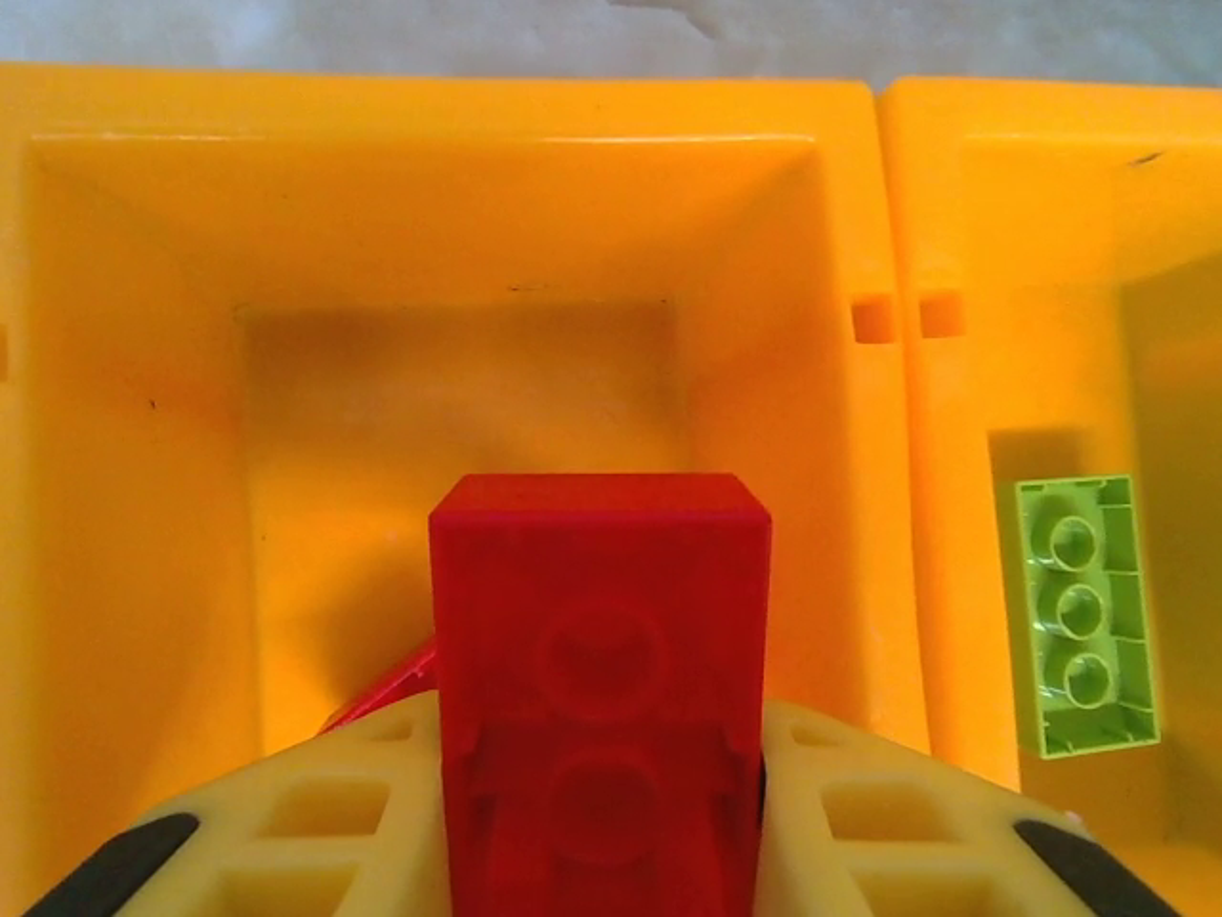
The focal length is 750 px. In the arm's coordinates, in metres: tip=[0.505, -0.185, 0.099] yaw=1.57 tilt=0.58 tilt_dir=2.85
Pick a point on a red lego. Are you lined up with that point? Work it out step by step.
Red lego: at (602, 631)
Where the gripper would land: (604, 739)
Gap right in the image: about -0.006 m
Gap up in the image: about 0.017 m
Image right, in the arm's axes = (cos(yaw), sin(yaw)) = (cos(1.57), sin(1.57)) = (0.001, 1.000)
Image up, in the arm's axes = (-sin(yaw), cos(yaw)) = (-1.000, 0.001)
Move = gap right * image right + gap up * image up = -0.006 * (0.001, 1.000) + 0.017 * (-1.000, 0.001) = (-0.017, -0.006) m
Target = tip + move = (0.505, -0.185) + (-0.017, -0.006) = (0.488, -0.191) m
Length of the move = sqrt((-0.017)^2 + (-0.006)^2) = 0.018 m
Lined up (within 0.02 m)? 0.018 < 0.02, so yes
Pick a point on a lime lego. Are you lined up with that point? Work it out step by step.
Lime lego: at (1081, 614)
Where the gripper would land: (604, 739)
Gap right in the image: about 0.130 m
Gap up in the image: about 0.008 m
Image right, in the arm's axes = (cos(yaw), sin(yaw)) = (cos(1.57), sin(1.57)) = (0.001, 1.000)
Image up, in the arm's axes = (-sin(yaw), cos(yaw)) = (-1.000, 0.001)
Move = gap right * image right + gap up * image up = 0.130 * (0.001, 1.000) + 0.008 * (-1.000, 0.001) = (-0.008, 0.130) m
Target = tip + move = (0.505, -0.185) + (-0.008, 0.130) = (0.497, -0.055) m
Length of the move = sqrt((-0.008)^2 + 0.130^2) = 0.130 m
Lined up (within 0.02 m)? 0.130 >= 0.02, so no
